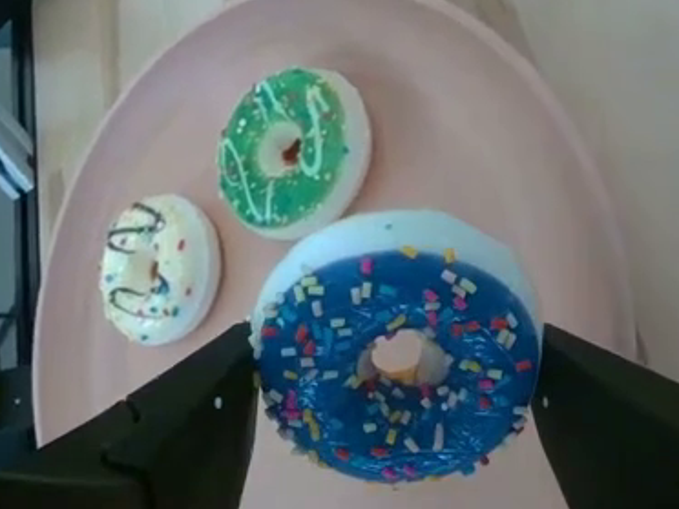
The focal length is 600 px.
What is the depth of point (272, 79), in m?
0.168
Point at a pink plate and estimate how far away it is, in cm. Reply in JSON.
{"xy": [552, 203], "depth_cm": 12.2}
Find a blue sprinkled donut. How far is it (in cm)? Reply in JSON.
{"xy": [396, 345], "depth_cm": 9.8}
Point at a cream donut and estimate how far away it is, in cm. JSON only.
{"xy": [156, 269], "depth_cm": 18.7}
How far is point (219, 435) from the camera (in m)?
0.081
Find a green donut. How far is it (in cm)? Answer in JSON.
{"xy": [294, 150], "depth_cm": 16.4}
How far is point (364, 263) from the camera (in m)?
0.088
